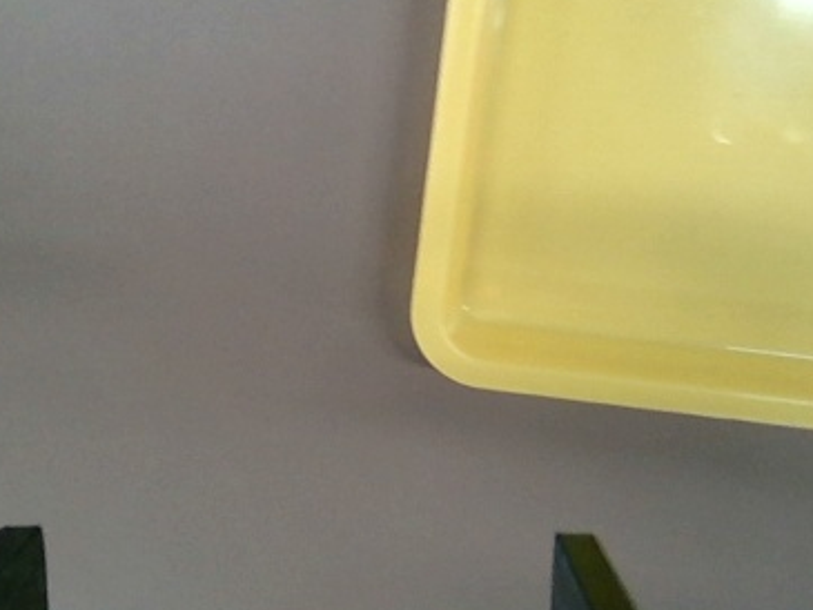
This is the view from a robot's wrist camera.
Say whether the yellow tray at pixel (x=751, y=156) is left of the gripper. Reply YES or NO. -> NO
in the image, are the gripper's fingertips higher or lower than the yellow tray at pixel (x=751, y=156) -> lower
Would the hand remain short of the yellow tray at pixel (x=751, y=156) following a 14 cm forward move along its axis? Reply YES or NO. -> YES
